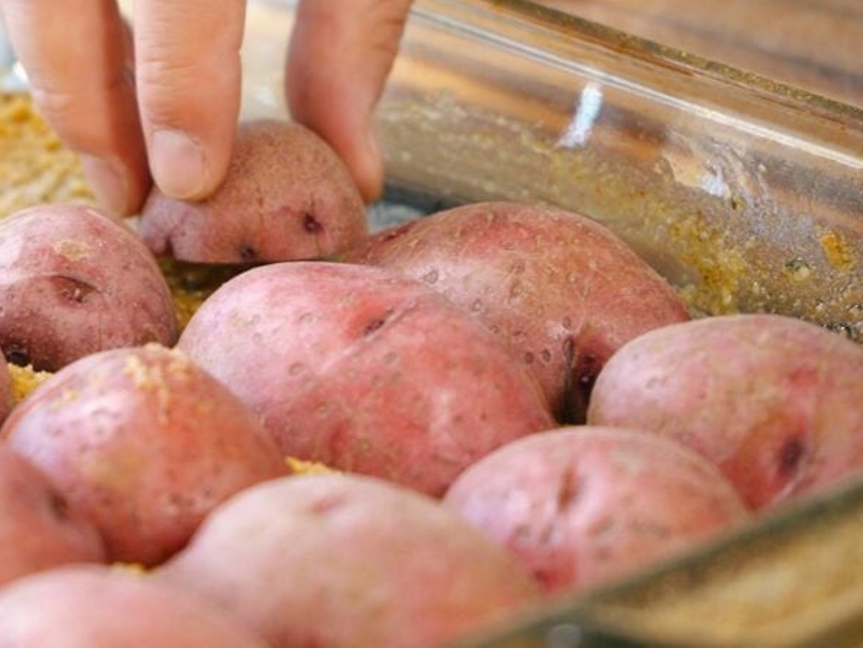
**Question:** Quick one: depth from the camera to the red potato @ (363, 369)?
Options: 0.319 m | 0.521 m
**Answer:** 0.521 m

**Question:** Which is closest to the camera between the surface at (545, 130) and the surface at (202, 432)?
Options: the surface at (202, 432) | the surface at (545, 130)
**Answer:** the surface at (202, 432)

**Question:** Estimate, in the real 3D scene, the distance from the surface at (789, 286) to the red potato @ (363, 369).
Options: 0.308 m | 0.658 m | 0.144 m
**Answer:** 0.144 m

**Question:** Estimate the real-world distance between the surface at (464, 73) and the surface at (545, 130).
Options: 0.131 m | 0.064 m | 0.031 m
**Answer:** 0.031 m

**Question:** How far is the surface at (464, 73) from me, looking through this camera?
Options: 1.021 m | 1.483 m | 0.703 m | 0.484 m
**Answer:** 0.703 m

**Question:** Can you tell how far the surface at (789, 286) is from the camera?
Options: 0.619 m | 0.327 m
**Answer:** 0.619 m

